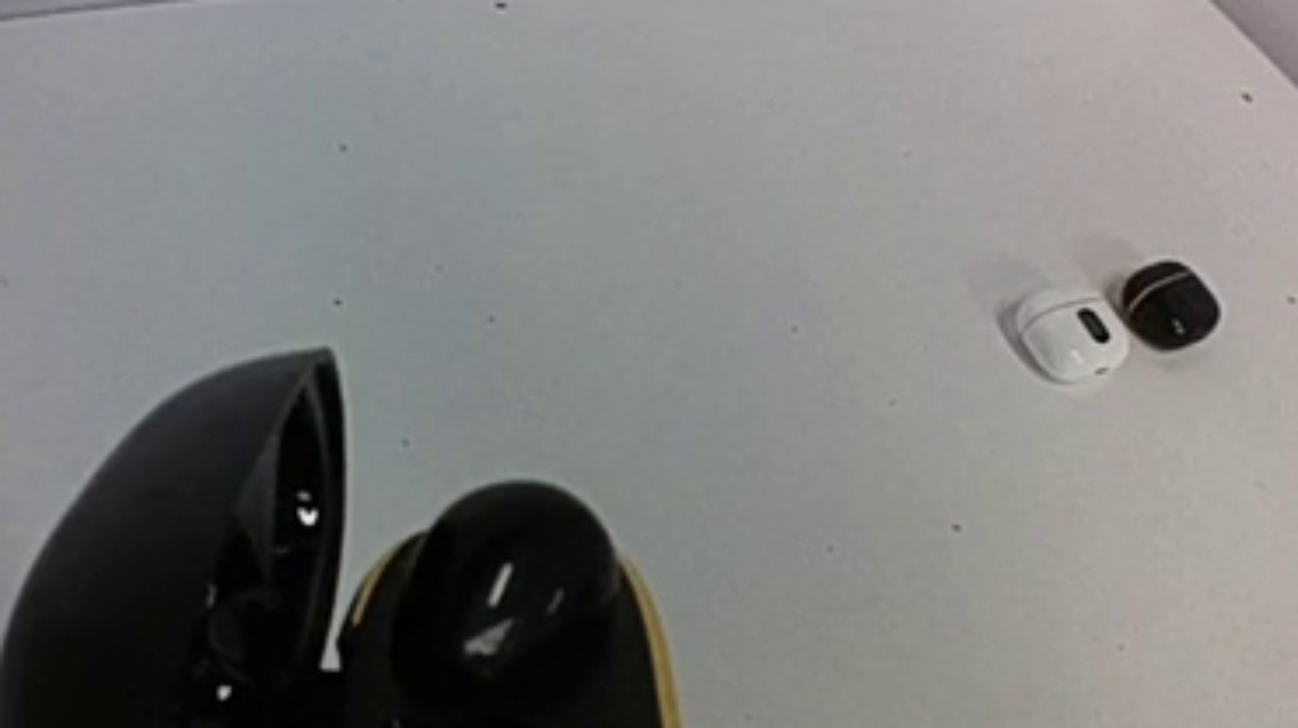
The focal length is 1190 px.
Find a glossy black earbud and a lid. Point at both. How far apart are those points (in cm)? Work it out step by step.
Glossy black earbud: at (512, 582), depth ~ 8.3 cm
Lid: at (169, 621), depth ~ 7.2 cm
Difference in the image plane ~ 2.2 cm
Depth difference = 8.3 - 7.2 = 1.1 cm
Distance = sqrt(difference in the image plane**2 + depth difference**2) = sqrt(2.2**2 + 1.1**2) = 2.5 cm
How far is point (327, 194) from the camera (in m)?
0.48
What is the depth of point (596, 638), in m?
0.08
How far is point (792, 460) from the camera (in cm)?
43.5
